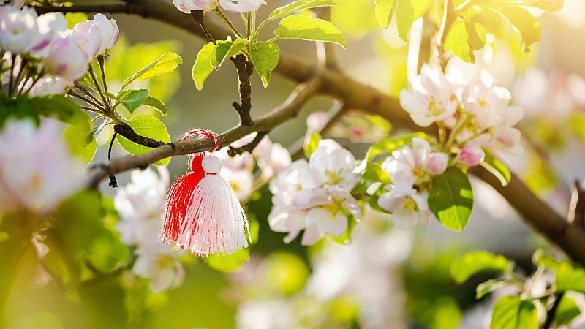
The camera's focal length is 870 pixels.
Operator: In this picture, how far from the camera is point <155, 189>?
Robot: 70.8 centimeters
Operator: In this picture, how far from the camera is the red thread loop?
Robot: 51.7 centimeters
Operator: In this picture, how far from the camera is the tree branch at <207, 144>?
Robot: 49.3 centimeters
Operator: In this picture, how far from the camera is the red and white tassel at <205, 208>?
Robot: 52.9 centimeters
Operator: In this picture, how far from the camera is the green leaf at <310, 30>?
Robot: 52.5 centimeters
